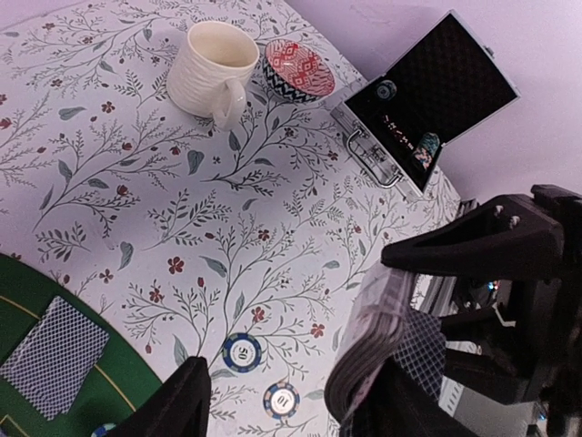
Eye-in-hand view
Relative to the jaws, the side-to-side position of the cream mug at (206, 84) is 0.091 m to the left.
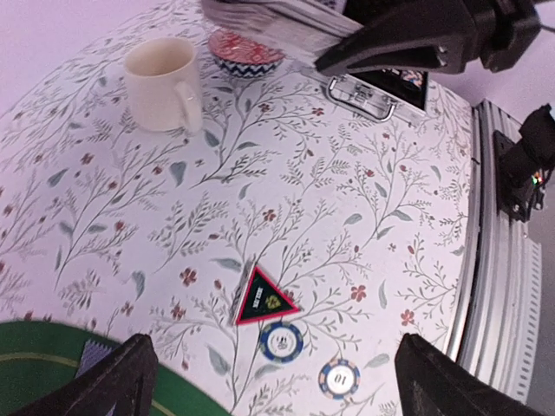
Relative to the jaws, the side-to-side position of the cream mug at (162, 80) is 0.120 m to the left.
